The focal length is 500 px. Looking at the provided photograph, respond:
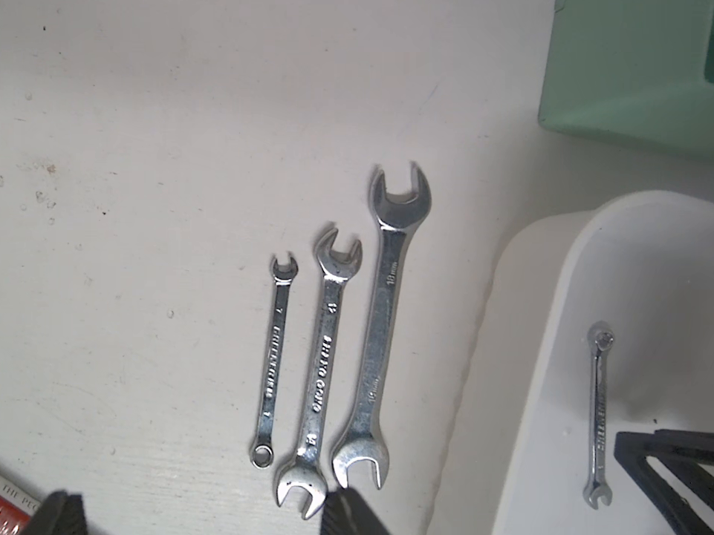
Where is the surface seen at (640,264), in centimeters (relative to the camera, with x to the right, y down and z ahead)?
(15.8, -0.4, 35.7)

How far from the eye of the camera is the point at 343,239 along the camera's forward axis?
293mm

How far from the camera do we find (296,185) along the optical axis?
0.281 meters

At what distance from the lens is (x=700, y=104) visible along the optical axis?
0.270 meters

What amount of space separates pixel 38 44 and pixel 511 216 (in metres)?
0.282

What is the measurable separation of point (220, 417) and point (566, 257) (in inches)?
7.33

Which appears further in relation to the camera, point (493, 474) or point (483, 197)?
point (483, 197)

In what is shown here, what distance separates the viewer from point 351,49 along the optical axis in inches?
11.28

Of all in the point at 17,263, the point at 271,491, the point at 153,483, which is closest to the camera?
the point at 17,263

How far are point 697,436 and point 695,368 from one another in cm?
9.4

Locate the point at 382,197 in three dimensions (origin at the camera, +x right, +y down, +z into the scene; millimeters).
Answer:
(11, -38, 299)

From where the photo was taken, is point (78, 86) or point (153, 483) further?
point (153, 483)

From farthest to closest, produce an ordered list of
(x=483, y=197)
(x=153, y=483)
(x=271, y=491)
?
1. (x=483, y=197)
2. (x=271, y=491)
3. (x=153, y=483)

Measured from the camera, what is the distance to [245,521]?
0.284 metres

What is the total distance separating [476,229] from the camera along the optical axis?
32.1cm

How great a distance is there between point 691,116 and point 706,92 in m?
0.033

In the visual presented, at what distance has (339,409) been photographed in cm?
29.9

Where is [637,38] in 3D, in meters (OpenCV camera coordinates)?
(0.125, -0.102, 0.276)

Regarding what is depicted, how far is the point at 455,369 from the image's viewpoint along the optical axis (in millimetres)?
322

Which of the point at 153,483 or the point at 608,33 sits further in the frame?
the point at 608,33

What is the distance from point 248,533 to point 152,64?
25.0cm

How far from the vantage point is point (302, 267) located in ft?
0.935

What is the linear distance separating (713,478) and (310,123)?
245 millimetres
